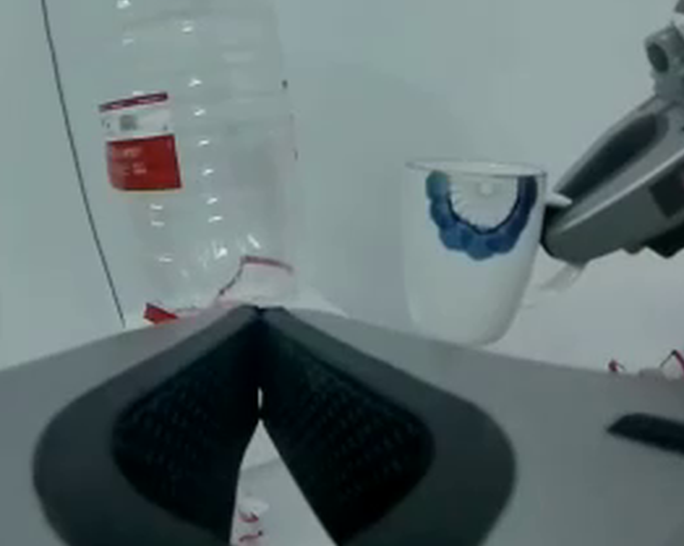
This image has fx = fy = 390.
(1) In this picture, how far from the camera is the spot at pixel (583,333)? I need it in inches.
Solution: 37 inches or so.
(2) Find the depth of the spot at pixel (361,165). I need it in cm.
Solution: About 70 centimetres.
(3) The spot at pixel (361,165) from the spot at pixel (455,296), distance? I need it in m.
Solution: About 0.53 metres, straight-line.
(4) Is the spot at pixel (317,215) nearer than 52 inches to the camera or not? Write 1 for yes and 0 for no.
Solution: 1
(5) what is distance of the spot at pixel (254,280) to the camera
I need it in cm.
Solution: About 52 centimetres from the camera.
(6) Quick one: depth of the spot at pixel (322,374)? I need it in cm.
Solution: Around 9 centimetres.
